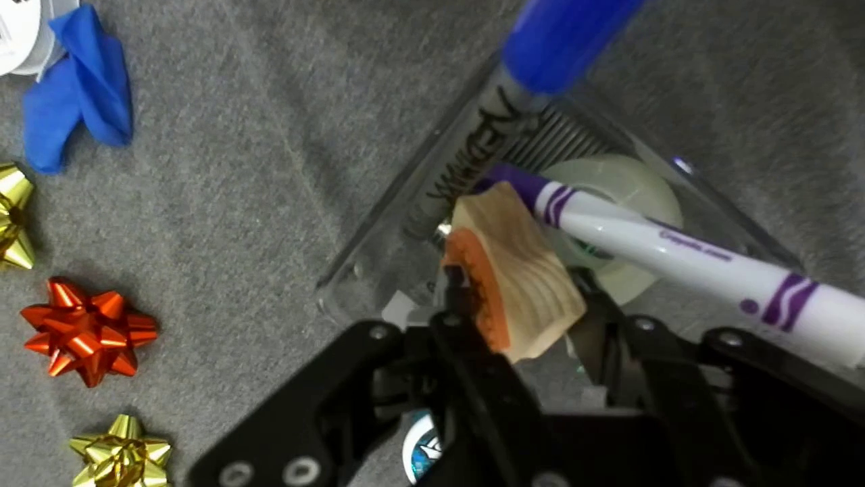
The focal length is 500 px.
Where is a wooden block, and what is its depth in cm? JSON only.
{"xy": [532, 305], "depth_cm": 13.4}
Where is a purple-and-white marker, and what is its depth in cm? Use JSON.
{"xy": [812, 310], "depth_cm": 10.9}
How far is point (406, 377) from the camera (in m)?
0.118
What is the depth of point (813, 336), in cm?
10.9
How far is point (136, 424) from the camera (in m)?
0.310
